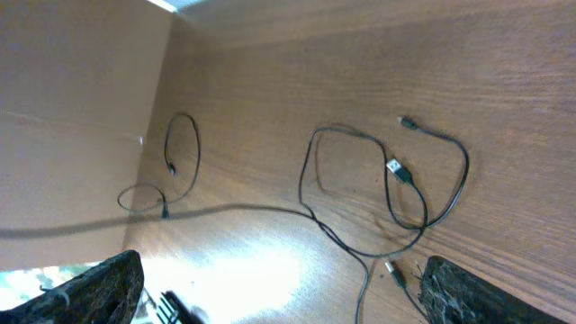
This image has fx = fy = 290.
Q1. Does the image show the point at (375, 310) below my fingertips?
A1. Yes.

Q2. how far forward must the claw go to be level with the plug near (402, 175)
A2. 239 mm.

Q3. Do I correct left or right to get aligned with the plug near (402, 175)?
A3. Right.

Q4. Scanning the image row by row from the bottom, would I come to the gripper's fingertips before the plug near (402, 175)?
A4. Yes.

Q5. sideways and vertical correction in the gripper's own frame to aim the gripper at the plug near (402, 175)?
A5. Right by 138 mm, then down by 88 mm.

